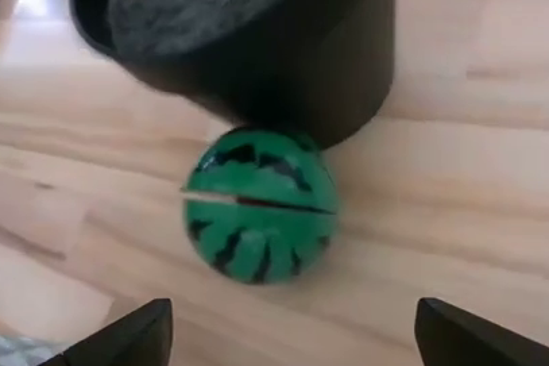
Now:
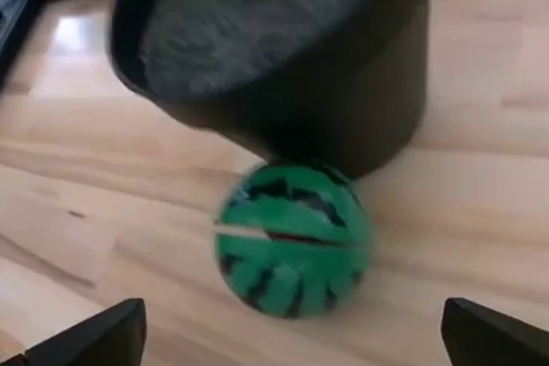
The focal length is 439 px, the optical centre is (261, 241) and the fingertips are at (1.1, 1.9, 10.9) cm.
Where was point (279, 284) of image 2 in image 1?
[247, 249]
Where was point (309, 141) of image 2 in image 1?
[278, 107]
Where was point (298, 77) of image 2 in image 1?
[264, 39]
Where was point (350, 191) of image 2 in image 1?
[318, 158]
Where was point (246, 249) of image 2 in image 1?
[214, 215]
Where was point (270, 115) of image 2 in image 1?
[237, 79]
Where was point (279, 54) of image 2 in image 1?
[246, 15]
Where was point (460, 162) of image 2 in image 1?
[426, 132]
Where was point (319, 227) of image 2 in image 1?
[285, 192]
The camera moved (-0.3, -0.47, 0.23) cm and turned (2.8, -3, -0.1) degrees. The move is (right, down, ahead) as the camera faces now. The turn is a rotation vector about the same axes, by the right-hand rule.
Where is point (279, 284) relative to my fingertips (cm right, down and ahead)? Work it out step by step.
In image 1: (247, 249)
Lens distortion: small
With the camera's turn undone = (247, 249) rotated by (-2.8, 3, 0.1) degrees = (270, 270)
Shift in y = 270 - 284 = -14 px
Pixels from centre = 270 - 241 = 29 px
Depth = (focal length * move down - pixels from centre * move ahead) / shift = (439 * (-0.47) - 29 * 0.23) / (-14) = (-206.33 - 6.67) / (-14) = -213 / (-14) = 15.2 cm
Right of the camera = (x - centre x) * depth / focal length = (279 - 261) * 15.2 / 439 = 0.6 cm
Down from the camera = (y - centre y) * depth / focal length = (284 - 241) * 15.2 / 439 = 1.5 cm
Offset = (right, down, depth) - fingertips = (0.6, 1.5, 15.2) - (1.1, 1.9, 10.9) = (-0.5, -0.4, 4.3) cm
Would the fingertips close on that exact spot? no
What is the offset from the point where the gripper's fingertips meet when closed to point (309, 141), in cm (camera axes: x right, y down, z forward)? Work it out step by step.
In image 1: (278, 107)
Lens distortion: small
With the camera's turn undone = (278, 107) rotated by (-2.8, 3, 0.1) degrees = (301, 130)
Shift in y = 130 - 141 = -11 px
Pixels from centre = 130 - 241 = -111 px
Depth = (focal length * move down - pixels from centre * move ahead) / shift = (439 * (-0.47) - (-111) * 0.23) / (-11) = (-206.33 - (-25.53)) / (-11) = -180.8 / (-11) = 16.4 cm
Right of the camera = (x - centre x) * depth / focal length = (309 - 261) * 16.4 / 439 = 1.8 cm
Down from the camera = (y - centre y) * depth / focal length = (141 - 241) * 16.4 / 439 = -3.7 cm
Offset = (right, down, depth) - fingertips = (1.8, -3.7, 16.4) - (1.1, 1.9, 10.9) = (0.7, -5.6, 5.5) cm
Would the fingertips close on that exact spot? no
